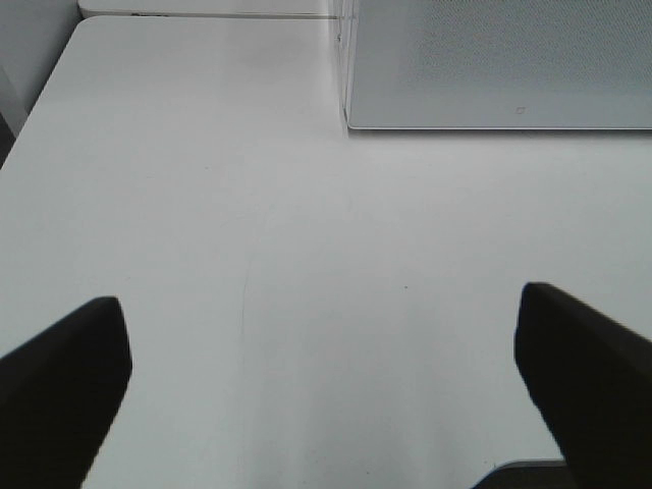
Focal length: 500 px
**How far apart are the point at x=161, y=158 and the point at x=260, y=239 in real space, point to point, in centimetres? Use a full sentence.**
The 3D distance between the point at x=161, y=158 and the point at x=260, y=239 comes to 15.6cm.

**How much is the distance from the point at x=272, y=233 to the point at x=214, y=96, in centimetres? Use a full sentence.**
The distance of the point at x=272, y=233 from the point at x=214, y=96 is about 22.9cm.

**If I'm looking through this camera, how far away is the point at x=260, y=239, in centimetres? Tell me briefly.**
The camera depth at the point at x=260, y=239 is 46.0cm.

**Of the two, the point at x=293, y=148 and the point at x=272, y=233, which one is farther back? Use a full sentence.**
Depth comparison of the point at x=293, y=148 and the point at x=272, y=233: the farther is the point at x=293, y=148.

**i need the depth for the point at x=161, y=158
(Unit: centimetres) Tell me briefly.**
Measured from the camera, the point at x=161, y=158 is 53.0cm away.

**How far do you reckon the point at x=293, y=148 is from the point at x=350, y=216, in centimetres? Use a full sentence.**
A string stretched from the point at x=293, y=148 to the point at x=350, y=216 would measure 11.5cm.

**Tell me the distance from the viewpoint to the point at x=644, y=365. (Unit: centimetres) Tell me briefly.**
The camera depth at the point at x=644, y=365 is 8.3cm.

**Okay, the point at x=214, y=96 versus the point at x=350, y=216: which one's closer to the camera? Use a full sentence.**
Of the point at x=214, y=96 and the point at x=350, y=216, the one in front from the camera's view is the point at x=350, y=216.

